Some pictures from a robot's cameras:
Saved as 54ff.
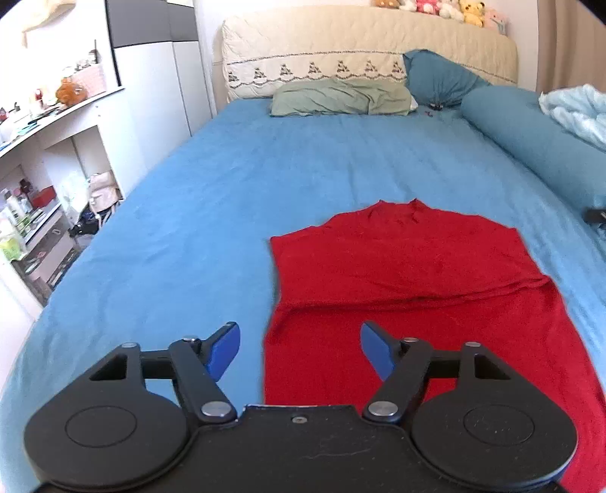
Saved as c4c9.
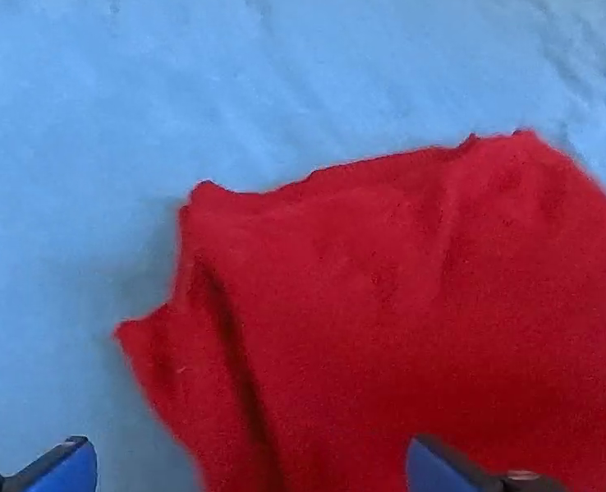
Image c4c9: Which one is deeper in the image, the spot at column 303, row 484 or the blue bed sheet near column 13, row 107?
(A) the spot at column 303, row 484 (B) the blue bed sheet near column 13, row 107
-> B
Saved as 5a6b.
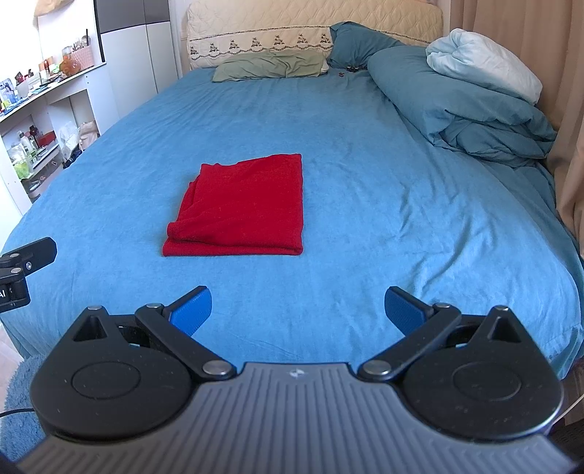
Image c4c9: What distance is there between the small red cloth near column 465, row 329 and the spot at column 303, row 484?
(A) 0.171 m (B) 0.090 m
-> B
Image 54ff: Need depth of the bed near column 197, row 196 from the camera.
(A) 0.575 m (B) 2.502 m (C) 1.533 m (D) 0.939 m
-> A
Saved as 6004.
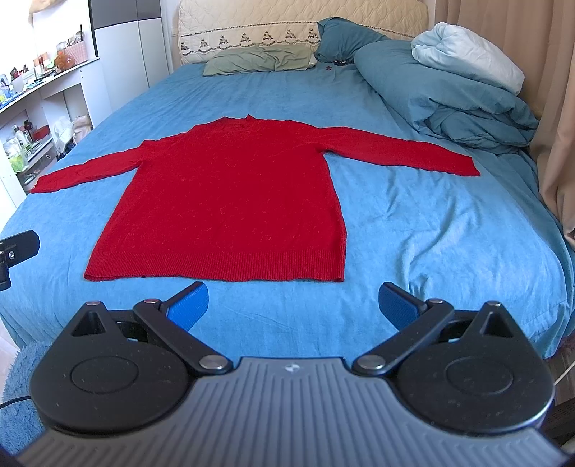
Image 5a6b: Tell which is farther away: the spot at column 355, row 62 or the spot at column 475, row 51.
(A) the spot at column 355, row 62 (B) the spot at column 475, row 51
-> A
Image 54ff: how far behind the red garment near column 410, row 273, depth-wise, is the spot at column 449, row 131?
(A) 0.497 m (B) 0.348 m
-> A
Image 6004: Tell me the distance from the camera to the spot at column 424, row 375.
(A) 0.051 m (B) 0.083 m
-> A
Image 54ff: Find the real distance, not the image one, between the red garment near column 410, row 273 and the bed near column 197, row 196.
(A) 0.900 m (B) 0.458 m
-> B
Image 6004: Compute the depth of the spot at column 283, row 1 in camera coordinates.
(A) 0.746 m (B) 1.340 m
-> B
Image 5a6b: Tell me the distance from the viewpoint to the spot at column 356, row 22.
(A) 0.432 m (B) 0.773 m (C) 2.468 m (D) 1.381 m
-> D
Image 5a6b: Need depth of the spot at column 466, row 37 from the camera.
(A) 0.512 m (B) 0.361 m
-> A
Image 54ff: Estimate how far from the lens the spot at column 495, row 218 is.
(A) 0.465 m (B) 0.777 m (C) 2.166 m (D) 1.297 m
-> A
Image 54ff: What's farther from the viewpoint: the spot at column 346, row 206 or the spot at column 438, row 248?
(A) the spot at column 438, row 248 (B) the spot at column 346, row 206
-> B
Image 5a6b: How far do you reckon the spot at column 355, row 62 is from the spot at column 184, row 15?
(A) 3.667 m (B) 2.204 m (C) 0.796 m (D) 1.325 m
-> D
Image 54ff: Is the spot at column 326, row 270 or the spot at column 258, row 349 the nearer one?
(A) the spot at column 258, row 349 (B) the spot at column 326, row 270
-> A
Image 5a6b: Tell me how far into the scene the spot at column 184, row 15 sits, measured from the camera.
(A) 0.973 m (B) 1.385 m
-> B
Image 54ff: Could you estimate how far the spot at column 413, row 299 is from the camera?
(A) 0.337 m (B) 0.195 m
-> A
